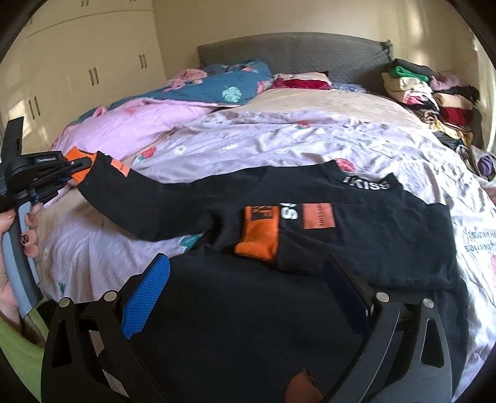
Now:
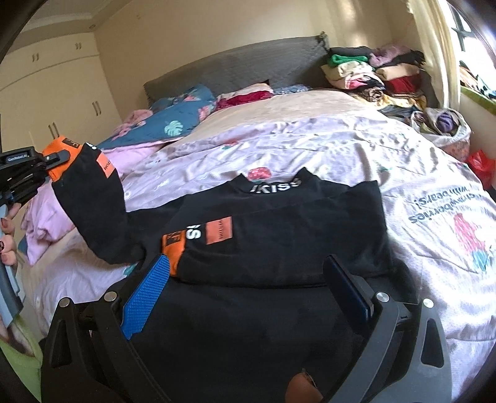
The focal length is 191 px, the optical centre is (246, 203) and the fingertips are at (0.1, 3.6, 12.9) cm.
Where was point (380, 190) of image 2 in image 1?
[449, 215]
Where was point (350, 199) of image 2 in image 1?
[430, 216]
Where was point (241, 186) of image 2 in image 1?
[332, 173]
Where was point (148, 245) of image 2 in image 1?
[224, 214]
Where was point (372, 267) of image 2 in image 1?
[446, 282]
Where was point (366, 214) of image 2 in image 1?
[442, 233]
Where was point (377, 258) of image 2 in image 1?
[449, 274]
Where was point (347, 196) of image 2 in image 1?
[428, 212]
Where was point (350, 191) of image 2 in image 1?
[429, 208]
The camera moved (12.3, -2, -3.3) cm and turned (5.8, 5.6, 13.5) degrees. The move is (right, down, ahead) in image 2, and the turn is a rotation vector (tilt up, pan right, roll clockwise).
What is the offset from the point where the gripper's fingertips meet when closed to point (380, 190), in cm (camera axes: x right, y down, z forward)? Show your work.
In image 1: (449, 215)
Lens distortion: too large to triangulate
Estimated depth ≈ 25.1 cm
Right of the camera ≈ 21.5 cm
Down from the camera ≈ -2.1 cm
Offset = (right, down, depth) - fingertips = (21.5, -2.1, 25.1) - (0.1, 3.6, 12.9) = (21.4, -5.7, 12.2) cm
Between the fingers? no
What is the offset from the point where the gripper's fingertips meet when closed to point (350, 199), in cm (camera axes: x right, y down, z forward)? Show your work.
In image 1: (430, 216)
Lens distortion: too large to triangulate
Estimated depth ≈ 26.7 cm
Right of the camera ≈ 16.2 cm
Down from the camera ≈ -0.6 cm
Offset = (right, down, depth) - fingertips = (16.2, -0.6, 26.7) - (0.1, 3.6, 12.9) = (16.1, -4.2, 13.8) cm
Between the fingers? no
